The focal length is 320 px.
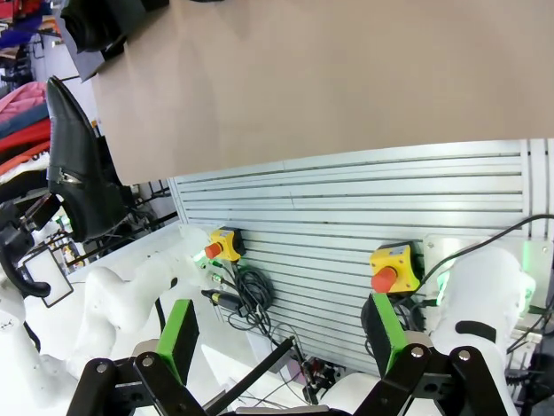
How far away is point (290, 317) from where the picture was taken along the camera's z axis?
35.32 inches

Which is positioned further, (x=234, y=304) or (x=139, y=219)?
(x=139, y=219)

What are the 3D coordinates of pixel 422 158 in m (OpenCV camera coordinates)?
(0.241, -0.083, 0.494)

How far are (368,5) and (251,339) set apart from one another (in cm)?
105.1

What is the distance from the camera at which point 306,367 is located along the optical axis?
32.21 inches

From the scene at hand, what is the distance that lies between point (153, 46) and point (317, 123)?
440mm

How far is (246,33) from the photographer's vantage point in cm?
45.4

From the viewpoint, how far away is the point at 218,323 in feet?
3.864

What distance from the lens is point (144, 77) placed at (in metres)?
0.675

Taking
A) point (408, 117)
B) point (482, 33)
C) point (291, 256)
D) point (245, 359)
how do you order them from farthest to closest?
point (245, 359), point (291, 256), point (408, 117), point (482, 33)

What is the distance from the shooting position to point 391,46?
333 mm

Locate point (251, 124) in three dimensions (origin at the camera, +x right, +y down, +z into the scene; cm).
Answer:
(-4.3, -13.9, 52.5)

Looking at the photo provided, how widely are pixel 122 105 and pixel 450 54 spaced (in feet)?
2.645

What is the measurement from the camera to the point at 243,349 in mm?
1098

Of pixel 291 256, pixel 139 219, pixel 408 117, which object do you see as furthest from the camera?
pixel 139 219

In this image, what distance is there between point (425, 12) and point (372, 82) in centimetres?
11.3

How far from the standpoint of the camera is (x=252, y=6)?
0.427m

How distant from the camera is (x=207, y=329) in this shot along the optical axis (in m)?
1.159

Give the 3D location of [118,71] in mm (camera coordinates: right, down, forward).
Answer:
(-431, -373, 750)

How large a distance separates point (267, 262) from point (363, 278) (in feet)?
0.960

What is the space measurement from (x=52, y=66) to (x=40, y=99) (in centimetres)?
248.0

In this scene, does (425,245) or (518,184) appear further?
(425,245)

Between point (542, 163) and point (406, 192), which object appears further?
point (406, 192)
